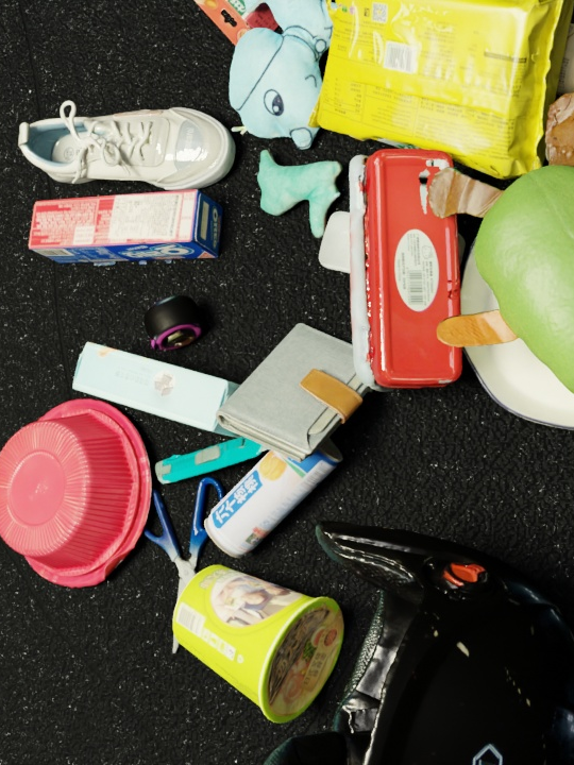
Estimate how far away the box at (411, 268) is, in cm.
84.1
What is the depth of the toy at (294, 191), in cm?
94.4
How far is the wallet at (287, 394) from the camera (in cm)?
86.9
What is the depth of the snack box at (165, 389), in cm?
94.5
